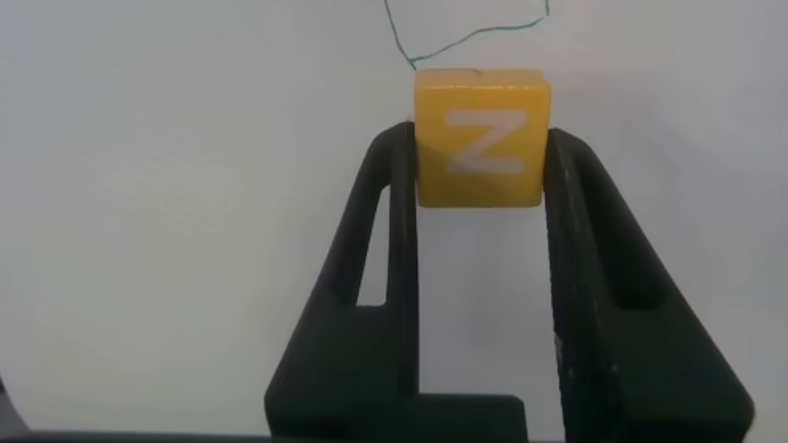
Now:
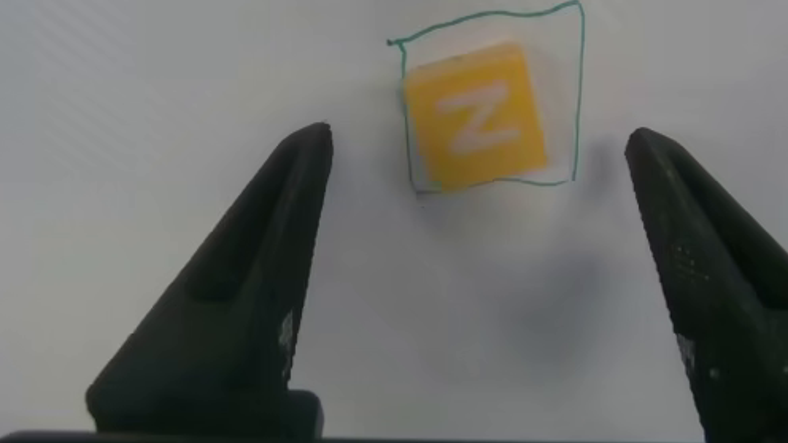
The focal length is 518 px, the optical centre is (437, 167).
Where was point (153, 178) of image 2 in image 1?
[172, 101]
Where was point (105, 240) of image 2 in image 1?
[142, 173]
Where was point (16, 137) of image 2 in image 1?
[48, 88]
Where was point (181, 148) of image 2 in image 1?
[191, 65]
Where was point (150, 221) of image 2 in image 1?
[178, 145]
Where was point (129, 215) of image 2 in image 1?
[158, 143]
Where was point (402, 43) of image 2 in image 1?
out of view
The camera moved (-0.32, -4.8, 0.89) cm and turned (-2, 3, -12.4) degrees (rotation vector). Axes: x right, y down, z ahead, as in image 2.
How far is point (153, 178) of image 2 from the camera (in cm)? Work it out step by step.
Same point in image 1: (172, 101)
Lens distortion: small
With the camera's turn undone = (172, 101) rotated by (2, -3, 12.4) degrees = (158, 20)
Disparity in y = 20 − 178 = -158 px
Pixels from centre = 20 − 167 = -147 px
Depth = (focal length × move down − pixels from centre × move ahead) ÷ disparity = (518 × (-4.8) − (-147) × 0.89) ÷ (-158) = (-2486.4 − (-130.83)) ÷ (-158) = -2355.57 ÷ (-158) = 14.9 cm
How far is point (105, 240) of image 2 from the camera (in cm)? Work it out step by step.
Same point in image 1: (142, 173)
Lens distortion: small
With the camera's turn undone = (142, 173) rotated by (2, -3, 12.4) degrees = (112, 86)
Disparity in y = 86 − 240 = -154 px
Pixels from centre = 86 − 167 = -81 px
Depth = (focal length × move down − pixels from centre × move ahead) ÷ disparity = (518 × (-4.8) − (-81) × 0.89) ÷ (-154) = (-2486.4 − (-72.09)) ÷ (-154) = -2414.31 ÷ (-154) = 15.7 cm
